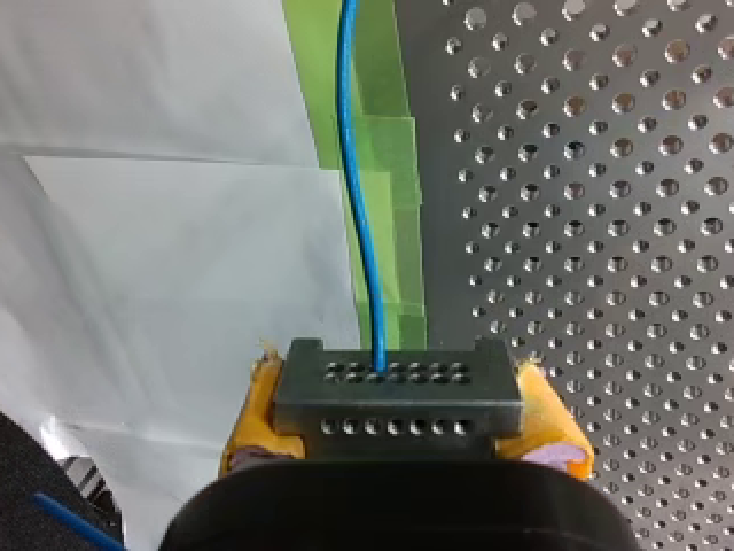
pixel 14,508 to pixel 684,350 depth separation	203 millimetres
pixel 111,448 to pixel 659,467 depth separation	186 millimetres
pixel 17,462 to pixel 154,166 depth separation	183 millimetres
